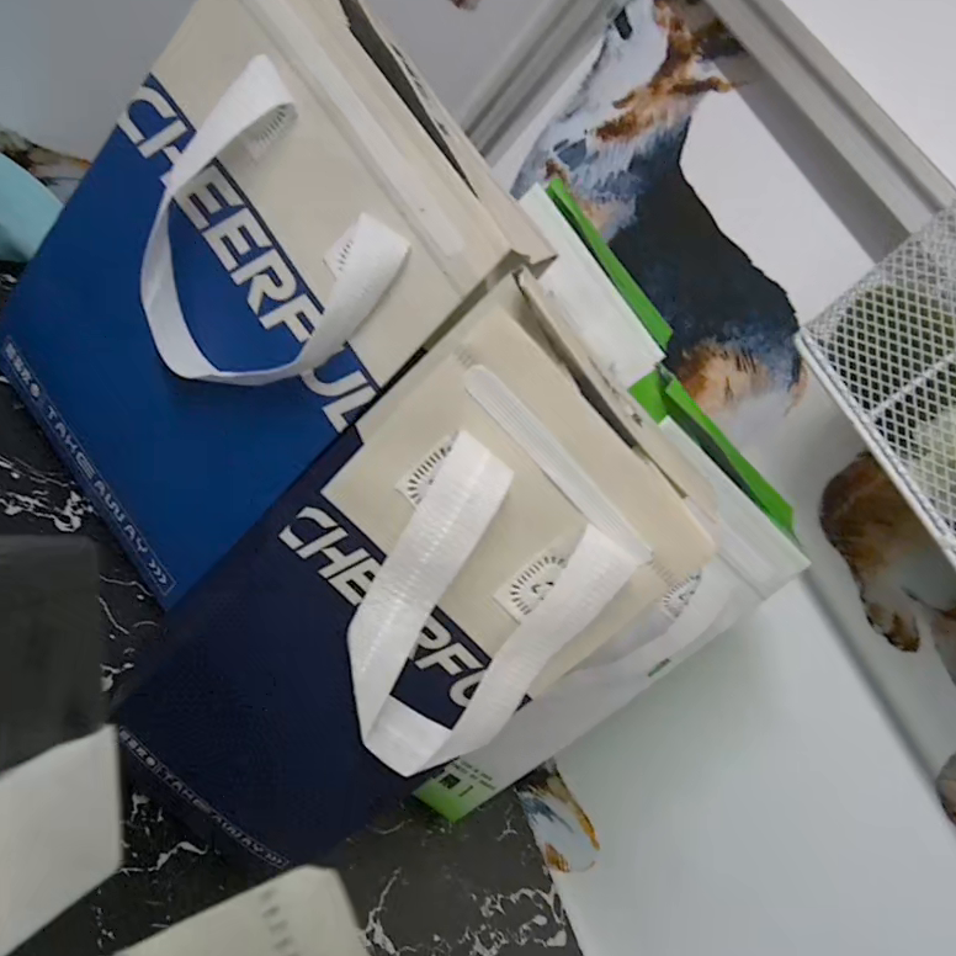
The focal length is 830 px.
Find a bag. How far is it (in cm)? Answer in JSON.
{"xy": [499, 524], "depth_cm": 30.5}
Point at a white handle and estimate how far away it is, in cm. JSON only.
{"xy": [253, 112], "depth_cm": 38.0}
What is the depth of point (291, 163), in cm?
39.2
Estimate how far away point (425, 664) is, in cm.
33.3
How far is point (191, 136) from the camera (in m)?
0.41
